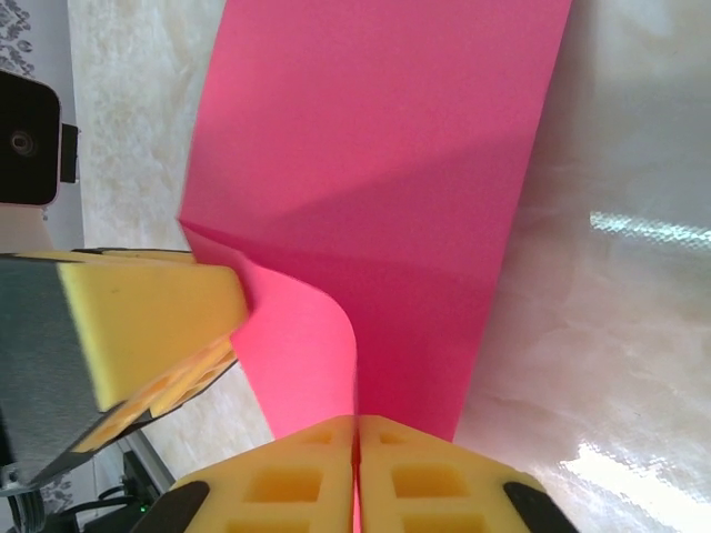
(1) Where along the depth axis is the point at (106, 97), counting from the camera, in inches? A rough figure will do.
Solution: 17 inches
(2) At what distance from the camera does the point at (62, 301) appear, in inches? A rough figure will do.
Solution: 3 inches
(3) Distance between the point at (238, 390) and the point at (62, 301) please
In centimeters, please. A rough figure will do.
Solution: 23 centimeters
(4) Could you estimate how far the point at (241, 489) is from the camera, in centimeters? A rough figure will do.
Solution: 6 centimeters
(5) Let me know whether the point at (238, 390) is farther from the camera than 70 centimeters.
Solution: no
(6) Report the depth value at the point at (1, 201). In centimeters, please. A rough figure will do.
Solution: 13 centimeters
